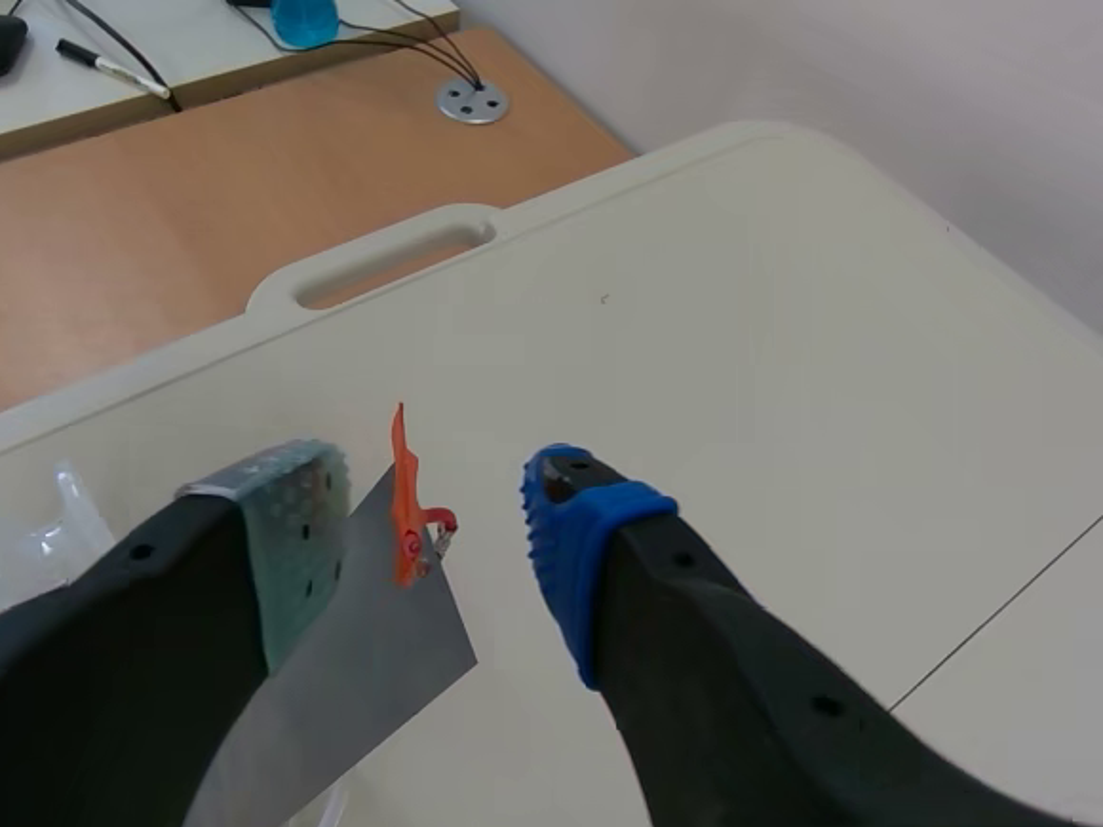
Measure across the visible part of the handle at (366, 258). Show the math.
Real span ~ 12.5 cm
Endpoints: (250, 299), (499, 212)
Span in pixels = sqrt((499 - 250)**2 + (299 - 212)**2) = 264 px
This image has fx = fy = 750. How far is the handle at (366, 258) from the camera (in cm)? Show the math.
Depth = focal length * real span / span in pixels = 750 * 12.5 / 264 = 35.5 cm
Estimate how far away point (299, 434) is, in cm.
28.6
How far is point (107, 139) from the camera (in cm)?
68.3
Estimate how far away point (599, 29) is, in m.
0.719
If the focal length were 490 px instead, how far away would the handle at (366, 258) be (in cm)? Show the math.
Depth = focal length * real span / span in pixels = 490 * 12.5 / 264 = 23.2 cm
